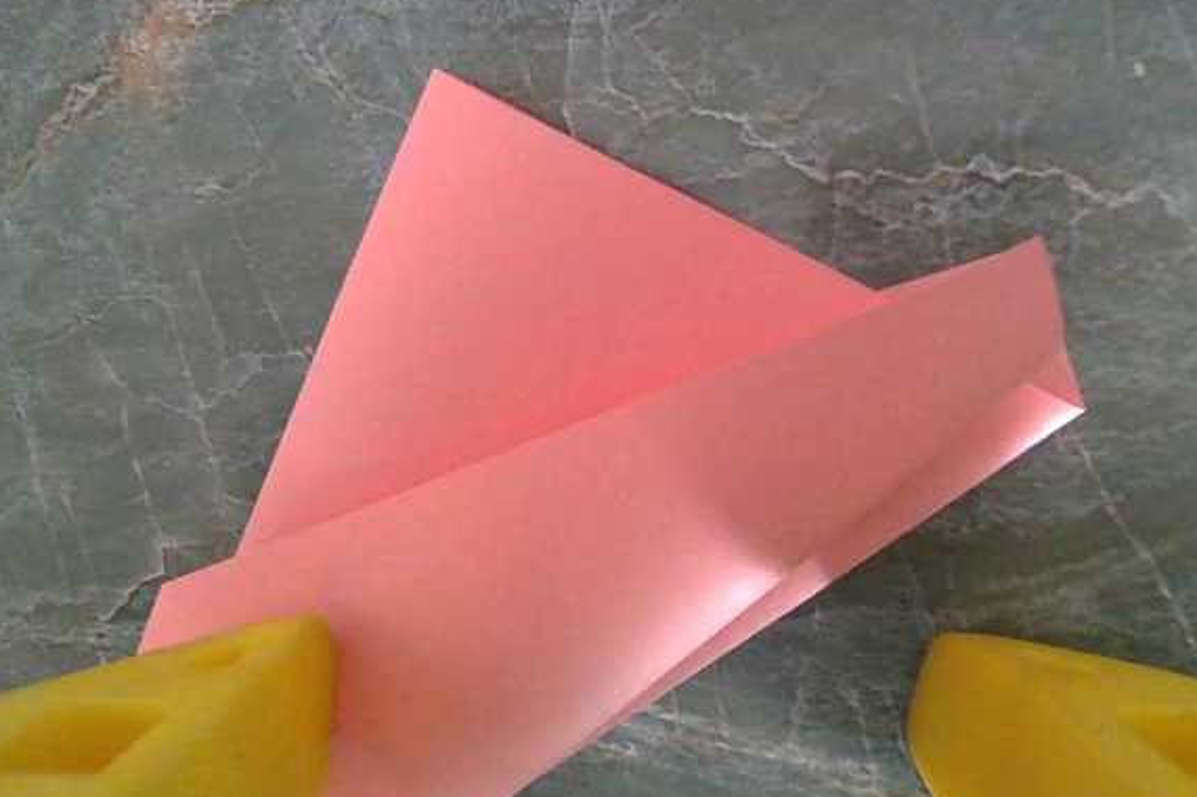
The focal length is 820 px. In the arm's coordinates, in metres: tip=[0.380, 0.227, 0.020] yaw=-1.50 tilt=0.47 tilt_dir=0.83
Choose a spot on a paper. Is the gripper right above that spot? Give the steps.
Paper: pixel (600, 426)
Where the gripper would land: (642, 656)
Offset right in the picture ≈ -0.003 m
Offset up in the picture ≈ 0.027 m
Picture right, in the arm's axes = (cos(yaw), sin(yaw)) = (cos(-1.50), sin(-1.50)) = (0.071, -0.997)
Picture up, in the arm's axes = (-sin(yaw), cos(yaw)) = (0.997, 0.071)
Move = offset right × picture right + offset up × picture up = -0.003 × (0.071, -0.997) + 0.027 × (0.997, 0.071) = (0.027, 0.005) m
Goal = tip + move = (0.380, 0.227) + (0.027, 0.005) = (0.407, 0.232) m
Distance to move = √(0.027² + 0.005²) = 0.027 m
Lined up (within 0.02 m)? 0.027 ≥ 0.02, so no
